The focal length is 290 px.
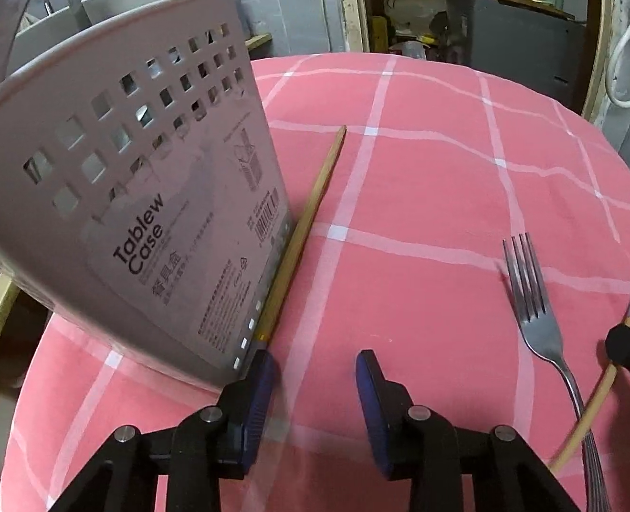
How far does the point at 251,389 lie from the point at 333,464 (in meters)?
0.048

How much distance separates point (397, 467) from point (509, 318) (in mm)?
98

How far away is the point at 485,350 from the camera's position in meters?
0.111

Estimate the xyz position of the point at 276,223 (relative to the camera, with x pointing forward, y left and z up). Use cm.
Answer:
(14.5, 1.9, 1.6)

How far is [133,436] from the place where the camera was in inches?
2.32

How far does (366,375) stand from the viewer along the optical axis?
9.7 cm

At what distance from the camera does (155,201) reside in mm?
69

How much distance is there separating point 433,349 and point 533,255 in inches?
3.14

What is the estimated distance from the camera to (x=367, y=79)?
25.2 centimetres

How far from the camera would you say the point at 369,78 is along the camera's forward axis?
0.253m

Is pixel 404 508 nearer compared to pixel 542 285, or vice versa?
pixel 404 508

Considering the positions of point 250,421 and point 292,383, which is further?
point 292,383

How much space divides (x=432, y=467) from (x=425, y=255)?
0.110m

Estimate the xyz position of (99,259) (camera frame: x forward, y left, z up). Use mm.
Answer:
(54, 49, 0)

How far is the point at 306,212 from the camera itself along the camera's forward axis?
17.1 centimetres

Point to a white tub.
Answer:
(129,5)

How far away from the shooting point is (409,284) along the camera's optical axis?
0.137 metres

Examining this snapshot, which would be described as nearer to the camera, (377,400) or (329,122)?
(377,400)

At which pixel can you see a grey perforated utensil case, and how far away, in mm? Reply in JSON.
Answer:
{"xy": [139, 220], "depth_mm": 64}
